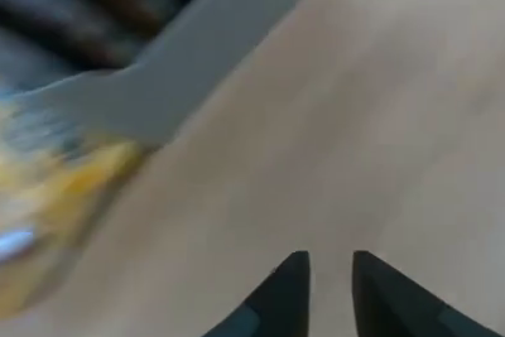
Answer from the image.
In the left-right direction, the yellow Maruchan noodle packet is displaced from the claw by 0.158 meters to the left.
Along where the gripper points, the separation between its tips and the yellow Maruchan noodle packet is 0.105 meters.
